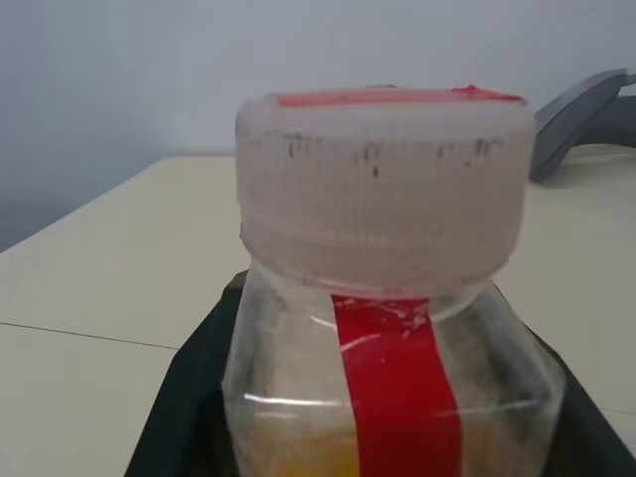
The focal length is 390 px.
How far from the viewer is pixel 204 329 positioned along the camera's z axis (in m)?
0.07

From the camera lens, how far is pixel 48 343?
29.0 cm

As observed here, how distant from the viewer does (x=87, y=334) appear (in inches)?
11.58

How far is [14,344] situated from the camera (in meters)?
0.29

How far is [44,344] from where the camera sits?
0.29 m

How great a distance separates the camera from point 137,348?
10.77 inches

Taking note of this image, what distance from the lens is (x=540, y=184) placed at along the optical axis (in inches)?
15.25

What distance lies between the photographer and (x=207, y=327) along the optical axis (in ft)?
0.23

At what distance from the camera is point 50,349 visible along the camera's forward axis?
28.5 centimetres
